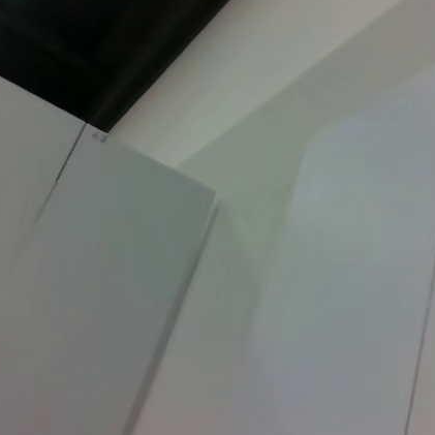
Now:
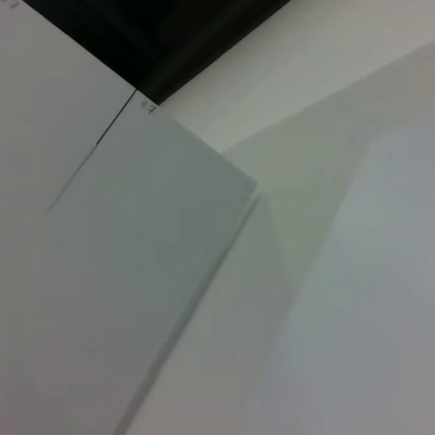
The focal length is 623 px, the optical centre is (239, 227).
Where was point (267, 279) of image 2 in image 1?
[233, 281]
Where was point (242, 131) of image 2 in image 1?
[194, 143]
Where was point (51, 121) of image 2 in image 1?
[8, 165]
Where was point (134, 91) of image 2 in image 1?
[84, 124]
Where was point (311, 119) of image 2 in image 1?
[254, 124]
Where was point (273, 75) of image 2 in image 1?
[215, 86]
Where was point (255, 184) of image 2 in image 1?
[213, 193]
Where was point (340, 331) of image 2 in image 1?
[301, 318]
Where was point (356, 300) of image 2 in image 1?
[311, 288]
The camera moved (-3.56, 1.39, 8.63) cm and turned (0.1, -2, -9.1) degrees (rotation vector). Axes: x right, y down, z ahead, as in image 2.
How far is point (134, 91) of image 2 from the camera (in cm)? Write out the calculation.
In image 1: (84, 124)
Lens distortion: small
Corrected for the turn = (84, 124) rotated by (-0.1, 2, 9.1) degrees = (125, 105)
Shift in y = 105 − 91 = 14 px
Pixels from centre = 105 − 227 = -122 px
Depth = (focal length × move down − pixels from centre × move ahead) / shift = (623 × 1.39 − (-122) × 8.63) / 14 = (865.97 − (-1052.86)) / 14 = 1918.83 / 14 = 137.1 cm
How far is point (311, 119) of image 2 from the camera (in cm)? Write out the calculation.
In image 1: (254, 124)
Lens distortion: small
Corrected for the turn = (254, 124) rotated by (-0.1, 2, 9.1) degrees = (292, 130)
Shift in x = 292 − 311 = -19 px
Pixels from centre = 292 − 239 = 53 px
Depth = (focal length × move right − pixels from centre × move ahead) / shift = (623 × (-3.56) − 53 × 8.63) / (-19) = (-2217.88 − 457.39) / (-19) = -2675.27 / (-19) = 140.8 cm
